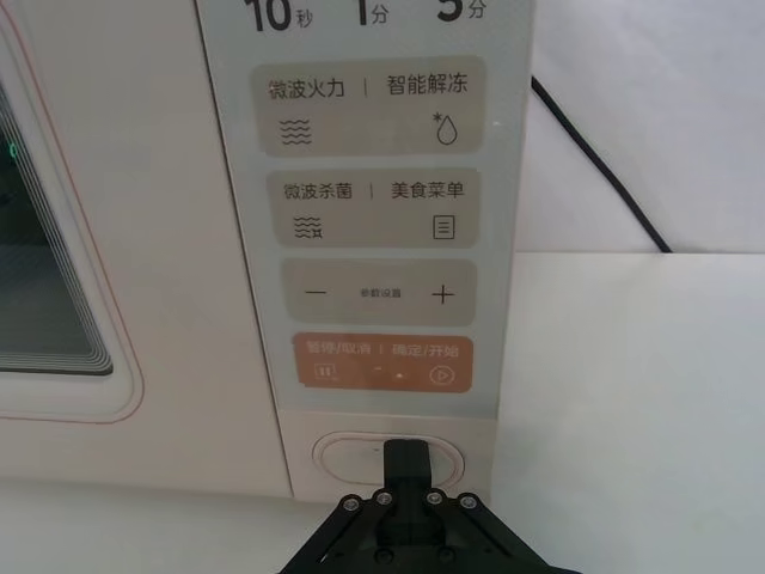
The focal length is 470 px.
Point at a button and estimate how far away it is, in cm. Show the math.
Location: (332, 292)
Edges: (285, 292), (475, 292)
Size in the image = 475 - 285 = 190 px
Real size ≈ 5.7 cm
Distance from the camera = focal length · real size / size in the image = 470 · 5.7 / 190 = 14.1 cm
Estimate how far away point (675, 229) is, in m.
0.40
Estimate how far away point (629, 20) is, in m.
0.33
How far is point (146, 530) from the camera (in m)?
0.20
